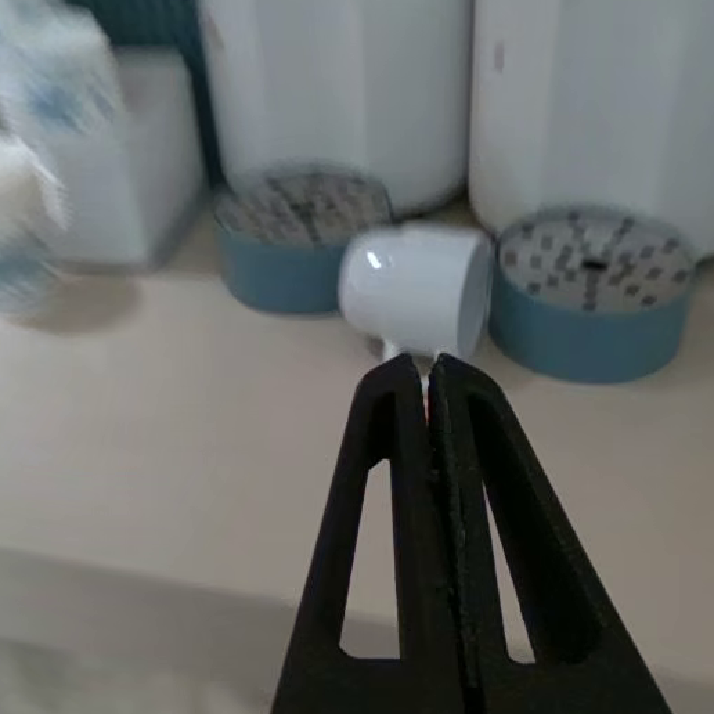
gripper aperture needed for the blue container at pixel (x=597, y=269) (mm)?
109 millimetres, roughly.

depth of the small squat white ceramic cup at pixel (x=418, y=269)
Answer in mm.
501 millimetres from the camera.

